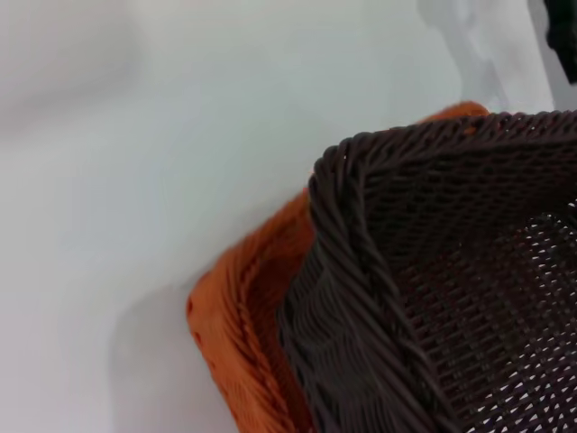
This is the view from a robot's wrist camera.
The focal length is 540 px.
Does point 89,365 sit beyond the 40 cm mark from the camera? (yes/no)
No.
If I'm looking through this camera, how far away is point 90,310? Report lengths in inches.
12.2
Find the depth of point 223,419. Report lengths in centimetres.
36.2
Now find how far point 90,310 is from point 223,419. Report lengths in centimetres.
11.7
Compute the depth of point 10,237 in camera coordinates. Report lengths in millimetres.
286
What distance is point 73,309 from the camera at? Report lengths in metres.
0.305
